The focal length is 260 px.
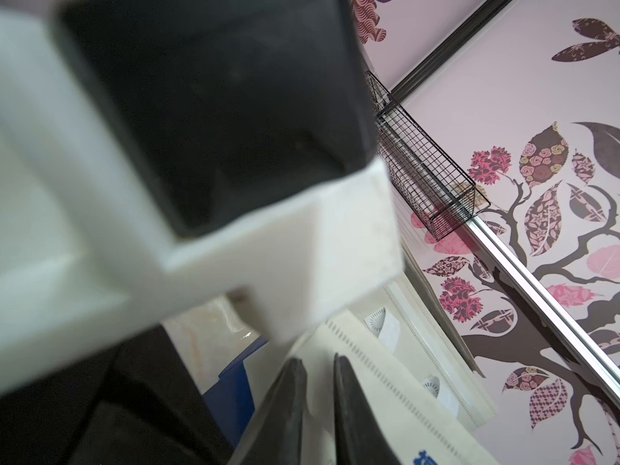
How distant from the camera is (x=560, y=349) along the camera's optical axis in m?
0.452

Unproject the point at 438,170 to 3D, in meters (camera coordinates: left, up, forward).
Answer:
(-0.304, 0.138, 0.604)

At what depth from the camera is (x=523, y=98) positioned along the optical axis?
552 mm

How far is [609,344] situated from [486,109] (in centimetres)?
48.0

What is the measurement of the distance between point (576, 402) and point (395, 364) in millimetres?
557

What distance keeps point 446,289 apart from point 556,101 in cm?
43.0

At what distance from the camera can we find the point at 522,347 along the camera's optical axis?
0.480 m

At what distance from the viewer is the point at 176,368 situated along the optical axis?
85 mm

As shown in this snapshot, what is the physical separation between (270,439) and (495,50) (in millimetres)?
842

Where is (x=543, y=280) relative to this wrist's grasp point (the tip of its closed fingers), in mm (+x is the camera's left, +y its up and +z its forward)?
(-436, -36, 384)

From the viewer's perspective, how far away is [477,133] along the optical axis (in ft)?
1.944

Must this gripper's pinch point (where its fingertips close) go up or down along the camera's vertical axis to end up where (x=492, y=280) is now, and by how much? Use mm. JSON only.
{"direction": "down", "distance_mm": 43}

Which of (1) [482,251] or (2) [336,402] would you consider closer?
(2) [336,402]

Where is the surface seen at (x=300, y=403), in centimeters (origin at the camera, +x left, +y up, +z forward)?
(0.3, -4.8, 8.0)

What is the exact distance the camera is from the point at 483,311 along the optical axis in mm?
525

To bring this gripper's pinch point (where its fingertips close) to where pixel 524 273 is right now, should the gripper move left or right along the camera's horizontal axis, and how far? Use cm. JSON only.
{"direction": "right", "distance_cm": 39.4}

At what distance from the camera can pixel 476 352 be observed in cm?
51.8

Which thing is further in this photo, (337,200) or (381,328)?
(381,328)

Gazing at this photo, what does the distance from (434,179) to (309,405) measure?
60.4cm

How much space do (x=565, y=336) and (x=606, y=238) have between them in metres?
0.182

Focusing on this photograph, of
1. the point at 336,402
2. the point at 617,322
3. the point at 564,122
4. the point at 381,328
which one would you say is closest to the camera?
the point at 336,402

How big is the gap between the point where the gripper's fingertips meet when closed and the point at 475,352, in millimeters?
562

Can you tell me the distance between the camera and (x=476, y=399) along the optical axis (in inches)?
11.06

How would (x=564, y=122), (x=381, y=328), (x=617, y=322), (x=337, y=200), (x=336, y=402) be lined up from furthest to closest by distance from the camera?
(x=564, y=122)
(x=617, y=322)
(x=381, y=328)
(x=336, y=402)
(x=337, y=200)

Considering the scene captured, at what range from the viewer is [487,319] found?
0.518 meters

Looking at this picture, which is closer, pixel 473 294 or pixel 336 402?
pixel 336 402

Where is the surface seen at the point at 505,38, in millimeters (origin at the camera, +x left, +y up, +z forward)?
(-470, 434, 596)
